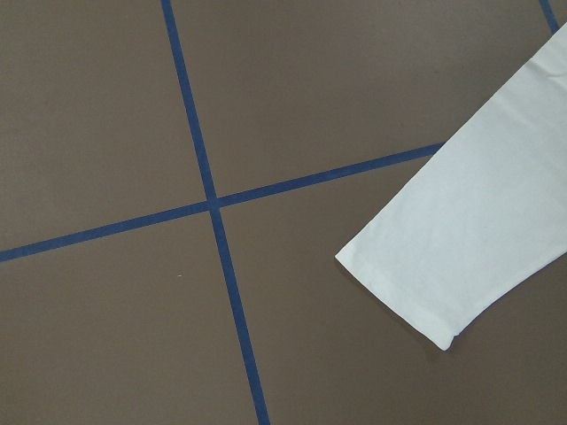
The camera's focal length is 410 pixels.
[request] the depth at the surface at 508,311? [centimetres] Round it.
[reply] It's about 39 cm away.
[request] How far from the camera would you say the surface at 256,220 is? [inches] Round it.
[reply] It's roughly 16 in from the lens.
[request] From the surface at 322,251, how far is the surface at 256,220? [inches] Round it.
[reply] Estimated: 3 in.
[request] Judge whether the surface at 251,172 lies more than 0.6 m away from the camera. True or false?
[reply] false
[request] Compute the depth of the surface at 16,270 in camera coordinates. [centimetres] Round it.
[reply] About 39 cm from the camera.
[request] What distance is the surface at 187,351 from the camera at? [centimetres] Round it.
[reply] About 38 cm from the camera.
